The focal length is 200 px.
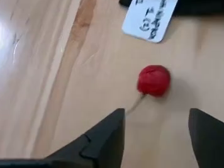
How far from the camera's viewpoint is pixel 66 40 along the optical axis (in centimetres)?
18.0

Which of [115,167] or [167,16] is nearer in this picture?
[115,167]

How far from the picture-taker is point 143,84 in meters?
0.13

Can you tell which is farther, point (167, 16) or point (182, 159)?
point (167, 16)

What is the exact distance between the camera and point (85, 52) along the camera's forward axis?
0.17m

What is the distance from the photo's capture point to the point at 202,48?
0.474ft

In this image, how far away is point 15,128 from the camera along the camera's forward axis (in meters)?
0.17

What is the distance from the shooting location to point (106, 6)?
17.9cm

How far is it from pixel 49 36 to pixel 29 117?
0.07 meters

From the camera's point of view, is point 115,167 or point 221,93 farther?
point 221,93

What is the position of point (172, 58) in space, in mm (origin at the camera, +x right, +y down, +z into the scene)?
(46, -19, 149)

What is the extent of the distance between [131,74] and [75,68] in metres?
0.05

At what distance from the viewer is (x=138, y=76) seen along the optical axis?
13.8 cm

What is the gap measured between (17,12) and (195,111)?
18.7cm

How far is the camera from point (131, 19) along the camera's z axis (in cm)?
16.6

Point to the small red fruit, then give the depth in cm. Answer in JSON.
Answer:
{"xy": [153, 81], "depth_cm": 13.0}

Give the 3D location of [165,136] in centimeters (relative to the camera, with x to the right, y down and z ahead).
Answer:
(3.7, 3.6, 13.5)

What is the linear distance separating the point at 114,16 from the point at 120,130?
0.12m
